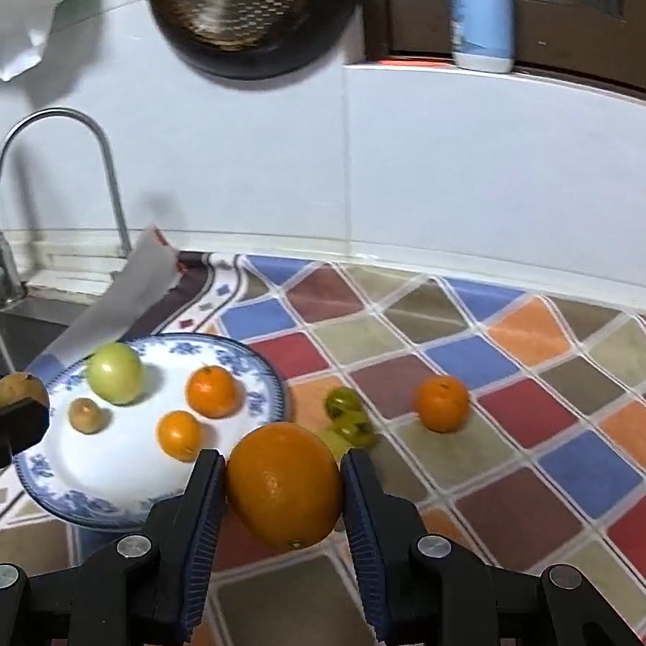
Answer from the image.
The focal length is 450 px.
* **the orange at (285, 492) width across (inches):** 1
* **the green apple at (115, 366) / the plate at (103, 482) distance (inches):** 4
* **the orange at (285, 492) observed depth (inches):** 4
